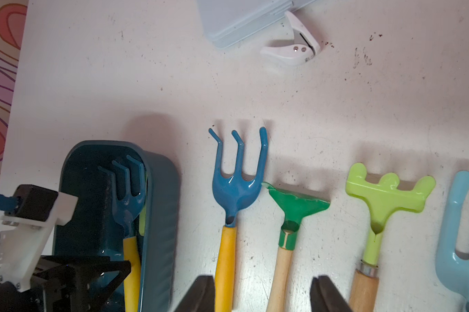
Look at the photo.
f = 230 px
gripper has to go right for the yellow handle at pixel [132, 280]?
Nope.
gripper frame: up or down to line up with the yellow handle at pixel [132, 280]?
Down.
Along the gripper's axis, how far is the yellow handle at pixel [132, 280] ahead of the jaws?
14.7 centimeters.
